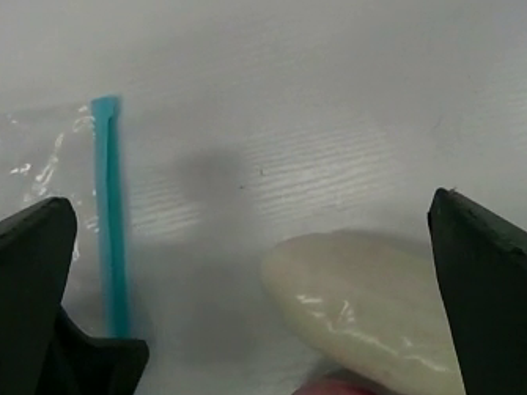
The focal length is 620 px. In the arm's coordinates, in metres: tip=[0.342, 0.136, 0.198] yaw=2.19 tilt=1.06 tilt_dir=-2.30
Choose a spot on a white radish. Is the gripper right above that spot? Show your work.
White radish: at (354, 295)
Going straight down, the gripper lands at: (389, 215)
Error right in the image ≈ -0.007 m
Error up in the image ≈ -0.034 m
Image right, in the arm's axes = (cos(yaw), sin(yaw)) = (cos(2.19), sin(2.19)) = (-0.580, 0.814)
Image up, in the arm's axes = (-sin(yaw), cos(yaw)) = (-0.814, -0.580)
Move = error right · image right + error up · image up = -0.007 · (-0.580, 0.814) + (-0.034) · (-0.814, -0.580) = (0.032, 0.014) m
Target = tip + move = (0.342, 0.136) + (0.032, 0.014) = (0.374, 0.150) m
Length of the move = √(0.032² + 0.014²) = 0.035 m
Lined up (within 0.02 m)? 0.035 ≥ 0.02, so no
